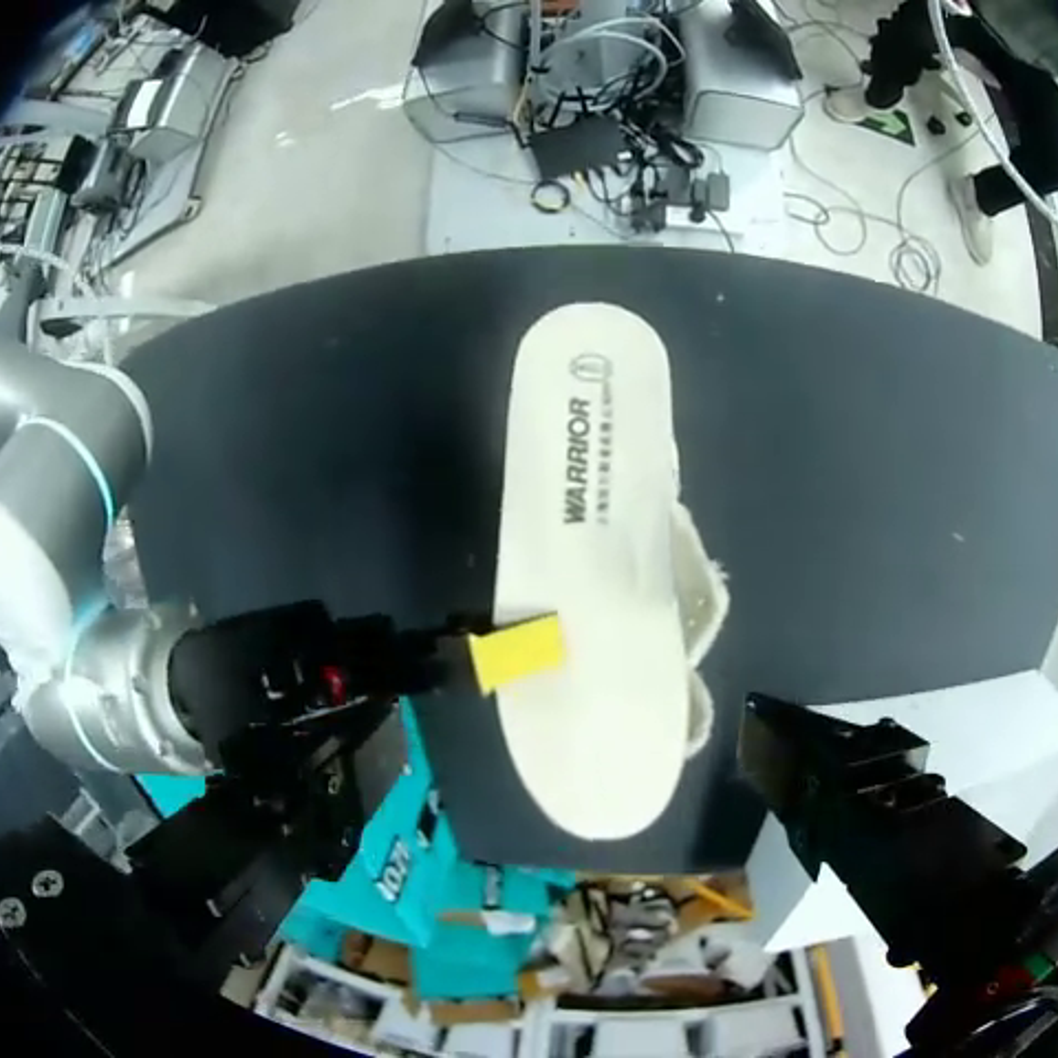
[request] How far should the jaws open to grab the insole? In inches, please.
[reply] 2.8
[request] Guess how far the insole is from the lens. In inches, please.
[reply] 7.4
